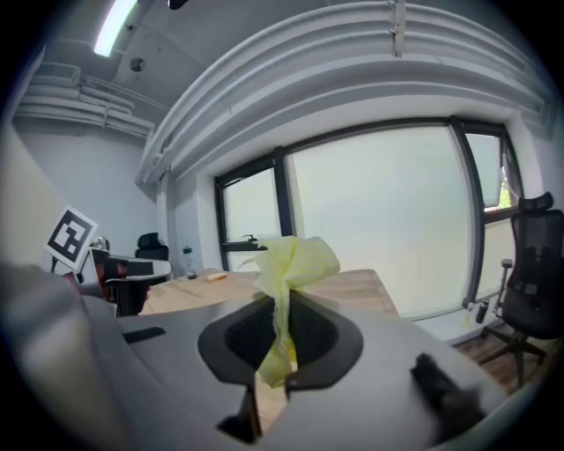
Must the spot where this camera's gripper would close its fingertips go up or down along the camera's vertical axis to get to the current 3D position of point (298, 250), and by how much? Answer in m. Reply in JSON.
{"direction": "up", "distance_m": 0.032}

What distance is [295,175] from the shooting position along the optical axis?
1.196 m

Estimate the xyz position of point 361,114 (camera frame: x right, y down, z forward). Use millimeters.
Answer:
(581, -830, 743)

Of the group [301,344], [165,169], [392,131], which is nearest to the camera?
[301,344]

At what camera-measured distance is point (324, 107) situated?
0.712 m

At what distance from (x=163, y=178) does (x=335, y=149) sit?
7.216 ft

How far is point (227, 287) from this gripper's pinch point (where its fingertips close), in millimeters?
743

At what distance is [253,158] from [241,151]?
0.197 metres

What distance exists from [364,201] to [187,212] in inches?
75.38

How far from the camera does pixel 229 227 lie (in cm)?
158.3

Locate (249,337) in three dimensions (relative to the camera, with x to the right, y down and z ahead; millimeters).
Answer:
(-20, 66, 63)

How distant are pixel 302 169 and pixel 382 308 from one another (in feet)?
3.782

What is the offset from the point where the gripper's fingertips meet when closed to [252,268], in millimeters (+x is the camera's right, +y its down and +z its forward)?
(-347, 425, 1316)

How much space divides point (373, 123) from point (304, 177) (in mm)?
765

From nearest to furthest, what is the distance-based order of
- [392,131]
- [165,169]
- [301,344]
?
[301,344], [392,131], [165,169]

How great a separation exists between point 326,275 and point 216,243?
1.646 meters

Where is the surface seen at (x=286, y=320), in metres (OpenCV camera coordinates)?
(0.002, 0.072, 0.088)

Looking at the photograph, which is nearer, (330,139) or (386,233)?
(386,233)

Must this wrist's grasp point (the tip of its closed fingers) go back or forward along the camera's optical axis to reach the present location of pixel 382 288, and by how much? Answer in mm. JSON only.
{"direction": "forward", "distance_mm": 331}

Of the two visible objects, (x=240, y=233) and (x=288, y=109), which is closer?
(x=288, y=109)

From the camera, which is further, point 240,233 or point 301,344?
point 240,233

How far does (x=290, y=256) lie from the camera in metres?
0.106

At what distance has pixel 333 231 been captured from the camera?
1070 millimetres

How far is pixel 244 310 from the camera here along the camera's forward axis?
0.230 ft

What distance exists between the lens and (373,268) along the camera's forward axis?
938 mm

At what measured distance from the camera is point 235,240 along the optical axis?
1.543 metres

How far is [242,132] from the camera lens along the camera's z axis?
1019 millimetres
